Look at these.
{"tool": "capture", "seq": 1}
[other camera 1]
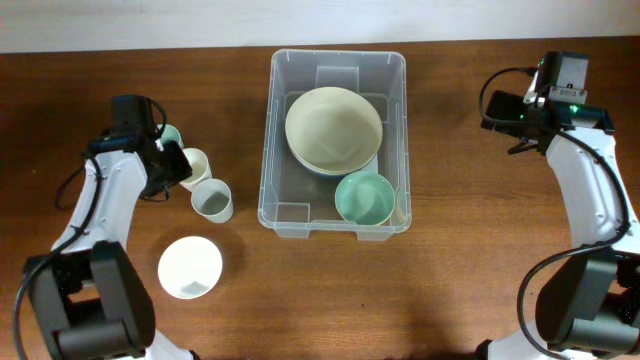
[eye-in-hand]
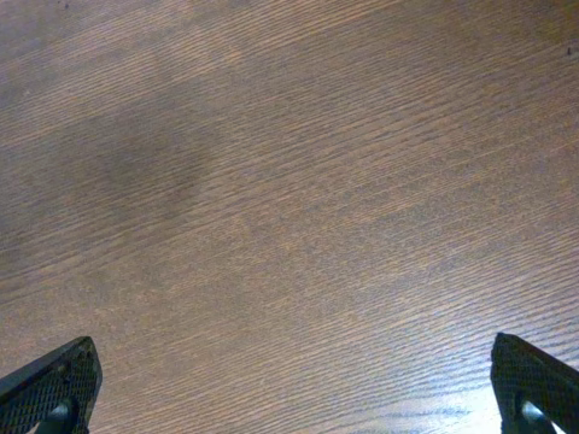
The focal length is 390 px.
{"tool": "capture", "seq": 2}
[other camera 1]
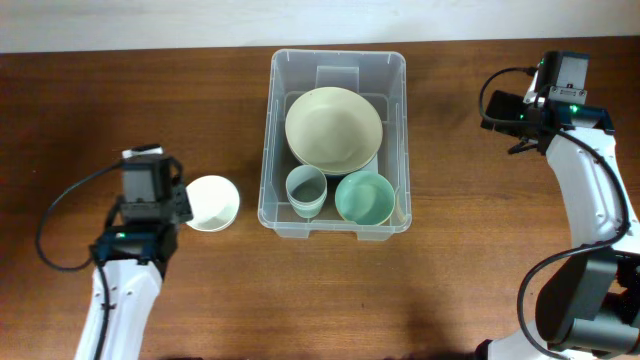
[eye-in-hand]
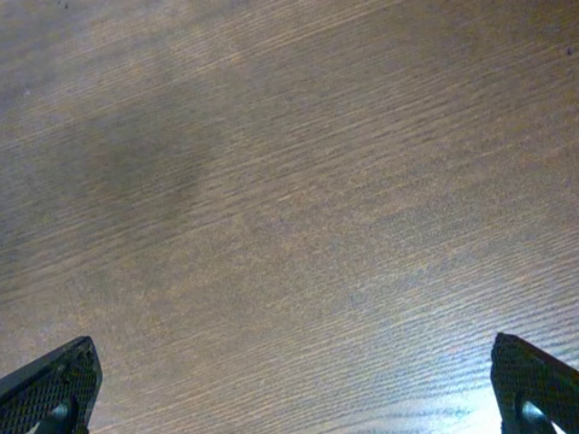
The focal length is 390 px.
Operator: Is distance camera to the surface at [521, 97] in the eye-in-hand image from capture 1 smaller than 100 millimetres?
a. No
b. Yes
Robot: a
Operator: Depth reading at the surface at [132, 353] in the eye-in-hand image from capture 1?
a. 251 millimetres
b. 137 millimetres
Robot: a
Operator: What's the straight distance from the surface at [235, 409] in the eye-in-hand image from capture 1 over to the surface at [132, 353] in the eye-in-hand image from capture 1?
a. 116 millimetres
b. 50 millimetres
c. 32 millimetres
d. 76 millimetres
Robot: d
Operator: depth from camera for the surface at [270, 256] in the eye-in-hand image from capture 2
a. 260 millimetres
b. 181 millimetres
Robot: a
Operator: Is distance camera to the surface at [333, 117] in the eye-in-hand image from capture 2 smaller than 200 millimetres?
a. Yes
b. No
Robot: b
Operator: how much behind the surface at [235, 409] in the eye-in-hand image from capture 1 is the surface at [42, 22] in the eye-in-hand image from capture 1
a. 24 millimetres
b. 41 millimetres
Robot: b
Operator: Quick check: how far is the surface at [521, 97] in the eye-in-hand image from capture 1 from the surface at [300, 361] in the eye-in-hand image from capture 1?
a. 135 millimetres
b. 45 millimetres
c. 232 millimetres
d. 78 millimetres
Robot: c
